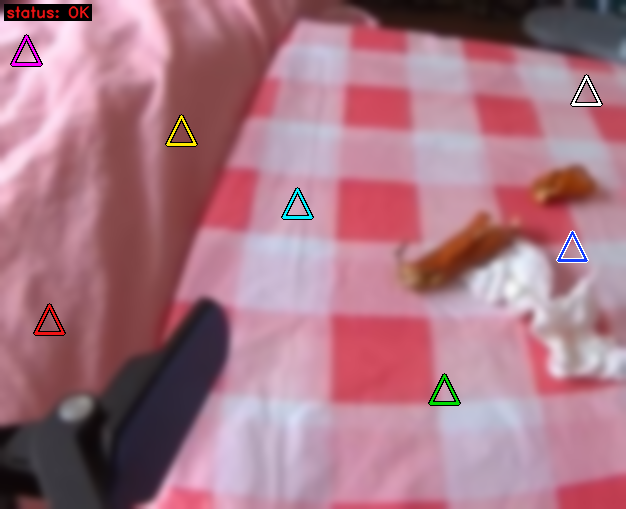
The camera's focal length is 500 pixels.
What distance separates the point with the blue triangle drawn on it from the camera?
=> roughly 12.0 inches
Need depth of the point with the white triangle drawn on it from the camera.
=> roughly 15.9 inches
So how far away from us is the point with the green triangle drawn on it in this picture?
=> roughly 10.1 inches
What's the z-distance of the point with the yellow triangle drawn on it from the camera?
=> roughly 13.4 inches
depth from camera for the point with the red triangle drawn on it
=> roughly 9.6 inches
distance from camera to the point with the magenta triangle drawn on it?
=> roughly 14.4 inches
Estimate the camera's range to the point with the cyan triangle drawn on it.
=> roughly 13.2 inches
